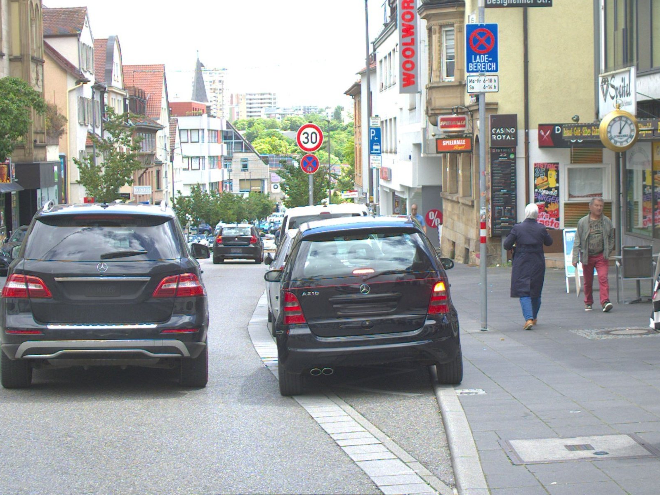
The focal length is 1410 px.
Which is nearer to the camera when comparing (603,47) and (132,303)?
(132,303)

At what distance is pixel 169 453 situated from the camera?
9.44 metres

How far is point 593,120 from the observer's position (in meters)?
35.6

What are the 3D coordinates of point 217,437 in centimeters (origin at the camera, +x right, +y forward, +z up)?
(-83, 1041, -139)

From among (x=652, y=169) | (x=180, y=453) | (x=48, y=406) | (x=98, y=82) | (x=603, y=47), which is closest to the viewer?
(x=180, y=453)

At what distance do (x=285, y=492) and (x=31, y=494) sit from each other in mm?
1440

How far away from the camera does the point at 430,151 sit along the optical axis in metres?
51.4

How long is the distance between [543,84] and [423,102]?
1705 centimetres

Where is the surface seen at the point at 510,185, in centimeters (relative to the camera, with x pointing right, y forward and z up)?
(451, 3548, 155)

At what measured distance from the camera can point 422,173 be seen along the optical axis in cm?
5252

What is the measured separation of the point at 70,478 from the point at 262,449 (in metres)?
1.77

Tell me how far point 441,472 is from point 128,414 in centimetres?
346

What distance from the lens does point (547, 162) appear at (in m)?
35.7

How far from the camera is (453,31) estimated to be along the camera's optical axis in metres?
39.0

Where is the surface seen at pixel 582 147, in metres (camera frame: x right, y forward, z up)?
(6.19, 34.84, 2.43)

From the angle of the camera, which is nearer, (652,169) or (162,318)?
(162,318)

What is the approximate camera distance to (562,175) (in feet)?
117

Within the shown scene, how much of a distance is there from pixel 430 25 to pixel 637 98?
2042cm

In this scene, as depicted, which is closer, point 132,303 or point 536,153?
point 132,303

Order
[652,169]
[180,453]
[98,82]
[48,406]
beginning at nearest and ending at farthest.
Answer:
1. [180,453]
2. [48,406]
3. [652,169]
4. [98,82]

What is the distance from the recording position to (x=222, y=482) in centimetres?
844

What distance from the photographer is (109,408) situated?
11813mm

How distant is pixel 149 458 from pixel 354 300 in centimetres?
337
